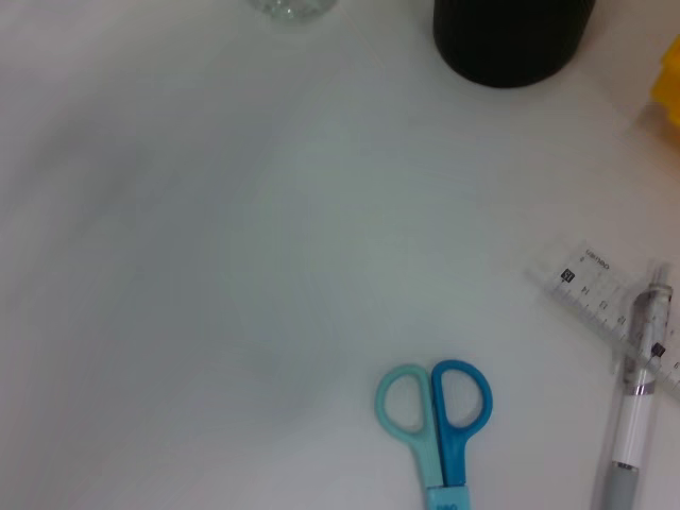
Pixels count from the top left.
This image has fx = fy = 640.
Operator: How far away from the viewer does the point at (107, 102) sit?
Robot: 365 millimeters
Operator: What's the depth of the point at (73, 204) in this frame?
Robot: 348 millimeters
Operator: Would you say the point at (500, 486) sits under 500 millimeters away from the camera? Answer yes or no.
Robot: yes
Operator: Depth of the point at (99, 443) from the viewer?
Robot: 307 millimeters
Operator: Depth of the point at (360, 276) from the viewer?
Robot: 319 millimeters
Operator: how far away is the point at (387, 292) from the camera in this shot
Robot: 316 millimeters
